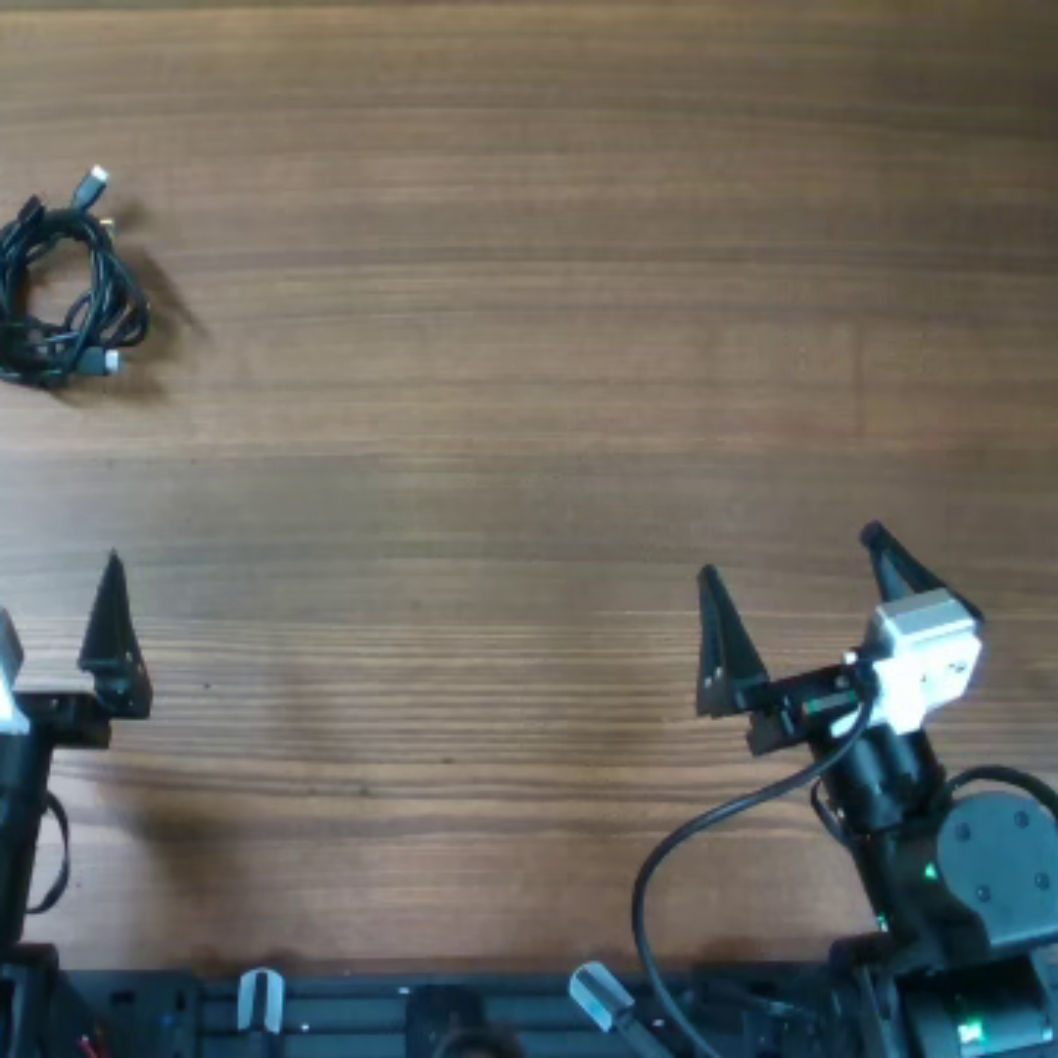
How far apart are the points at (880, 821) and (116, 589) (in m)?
0.41
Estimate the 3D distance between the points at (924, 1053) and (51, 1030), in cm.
43.2
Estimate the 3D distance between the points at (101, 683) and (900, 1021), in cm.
43.0
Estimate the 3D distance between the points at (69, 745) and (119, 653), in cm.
7.5
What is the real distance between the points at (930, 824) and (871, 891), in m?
0.08
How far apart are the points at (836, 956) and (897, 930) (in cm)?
7.9
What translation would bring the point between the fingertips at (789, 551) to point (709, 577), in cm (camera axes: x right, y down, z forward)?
-4.7, 1.4, -1.6
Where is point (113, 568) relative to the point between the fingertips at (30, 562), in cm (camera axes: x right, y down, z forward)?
5.0, 0.3, -1.7
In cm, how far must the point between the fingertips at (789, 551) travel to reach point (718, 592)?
5.5
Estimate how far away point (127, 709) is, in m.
0.74
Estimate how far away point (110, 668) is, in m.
0.69
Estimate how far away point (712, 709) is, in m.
0.71
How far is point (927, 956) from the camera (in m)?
0.62
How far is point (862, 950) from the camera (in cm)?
70.2
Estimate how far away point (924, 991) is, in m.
0.64
